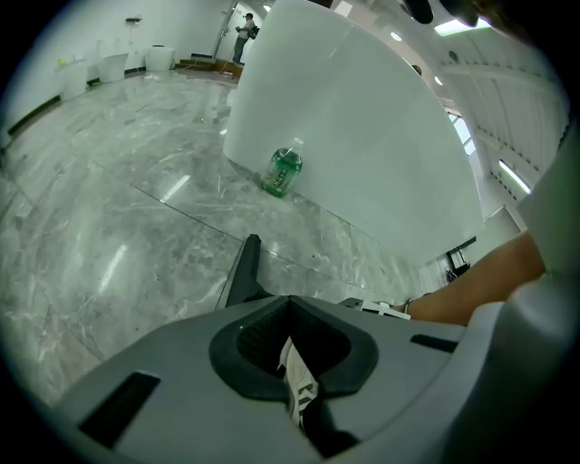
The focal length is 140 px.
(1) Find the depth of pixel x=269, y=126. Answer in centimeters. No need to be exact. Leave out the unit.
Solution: 38
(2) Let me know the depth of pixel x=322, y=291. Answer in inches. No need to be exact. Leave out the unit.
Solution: 15
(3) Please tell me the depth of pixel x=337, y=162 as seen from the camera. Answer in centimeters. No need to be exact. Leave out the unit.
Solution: 44
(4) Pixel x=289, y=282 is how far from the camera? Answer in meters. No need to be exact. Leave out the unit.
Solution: 0.35
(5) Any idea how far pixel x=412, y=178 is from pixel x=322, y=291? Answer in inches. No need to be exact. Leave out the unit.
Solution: 21
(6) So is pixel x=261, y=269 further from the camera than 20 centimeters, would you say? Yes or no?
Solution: yes
